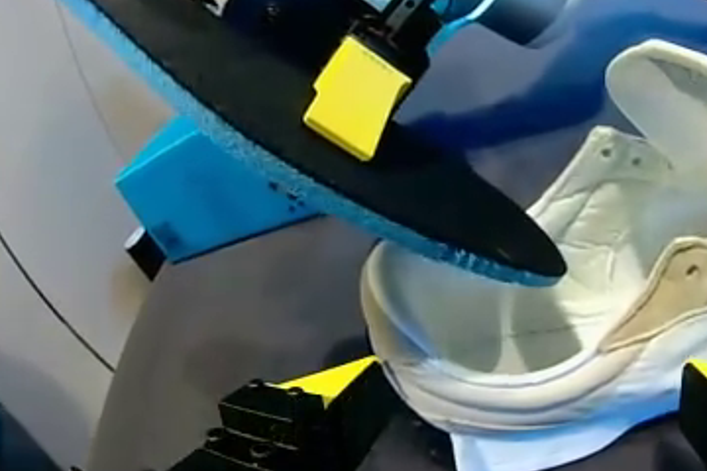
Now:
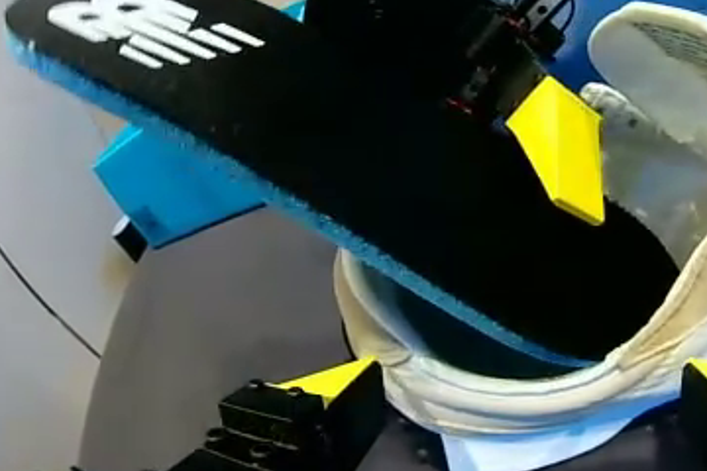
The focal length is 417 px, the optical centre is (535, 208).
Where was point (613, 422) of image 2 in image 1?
[614, 425]
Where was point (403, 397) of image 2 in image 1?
[417, 396]
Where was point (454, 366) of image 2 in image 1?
[464, 363]
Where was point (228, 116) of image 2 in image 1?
moved
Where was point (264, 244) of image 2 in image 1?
[282, 263]
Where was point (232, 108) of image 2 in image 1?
moved
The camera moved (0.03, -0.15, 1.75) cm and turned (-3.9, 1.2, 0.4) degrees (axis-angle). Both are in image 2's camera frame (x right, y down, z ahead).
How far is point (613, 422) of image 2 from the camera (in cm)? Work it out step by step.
Match in image 1: (614, 425)
Lens distortion: too large to triangulate
Estimated depth ~ 15.9 cm
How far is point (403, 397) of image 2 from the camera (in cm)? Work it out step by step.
Match in image 1: (417, 396)
Lens distortion: too large to triangulate
Estimated depth ~ 12.4 cm
